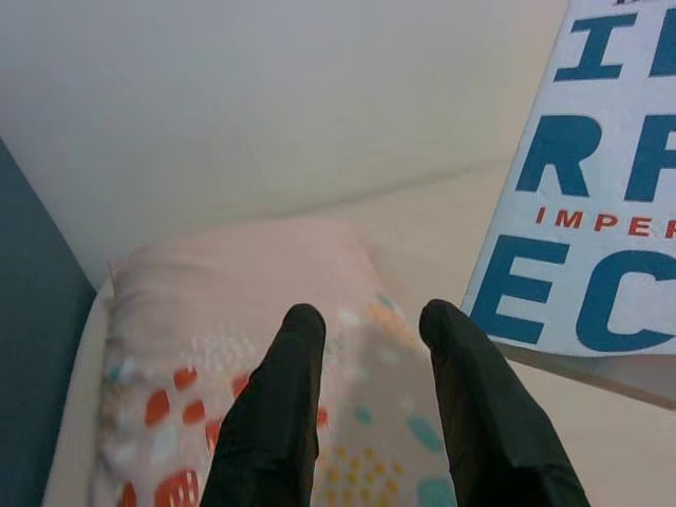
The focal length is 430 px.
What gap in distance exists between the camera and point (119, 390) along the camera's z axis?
1.311ft

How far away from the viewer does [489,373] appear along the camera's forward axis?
76 millimetres

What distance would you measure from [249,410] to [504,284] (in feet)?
0.419

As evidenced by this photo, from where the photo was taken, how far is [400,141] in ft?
2.788

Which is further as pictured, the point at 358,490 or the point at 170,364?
the point at 170,364

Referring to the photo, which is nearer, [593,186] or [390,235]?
[593,186]

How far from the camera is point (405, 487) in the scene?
31.7 cm

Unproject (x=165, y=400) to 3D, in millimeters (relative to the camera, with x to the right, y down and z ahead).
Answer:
(-151, 128, 372)

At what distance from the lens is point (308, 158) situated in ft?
2.717

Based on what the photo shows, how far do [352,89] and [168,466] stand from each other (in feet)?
2.247

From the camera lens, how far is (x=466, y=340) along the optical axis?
84 mm

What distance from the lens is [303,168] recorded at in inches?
32.82

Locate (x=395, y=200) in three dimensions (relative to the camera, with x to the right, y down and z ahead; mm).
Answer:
(115, -111, 901)

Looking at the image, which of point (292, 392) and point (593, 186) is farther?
point (593, 186)

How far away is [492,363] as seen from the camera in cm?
7.8

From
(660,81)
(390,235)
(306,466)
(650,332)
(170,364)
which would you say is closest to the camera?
(306,466)

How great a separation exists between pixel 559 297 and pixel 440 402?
0.302 ft

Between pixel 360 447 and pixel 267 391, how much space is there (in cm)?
30.6

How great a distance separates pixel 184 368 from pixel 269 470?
1.201 ft

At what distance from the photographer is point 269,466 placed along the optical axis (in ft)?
0.200

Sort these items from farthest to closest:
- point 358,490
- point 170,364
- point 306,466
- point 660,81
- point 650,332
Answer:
1. point 170,364
2. point 358,490
3. point 660,81
4. point 650,332
5. point 306,466

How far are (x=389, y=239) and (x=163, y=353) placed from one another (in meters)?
0.477

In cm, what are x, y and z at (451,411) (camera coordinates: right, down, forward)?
(2.1, 3.0, 8.1)
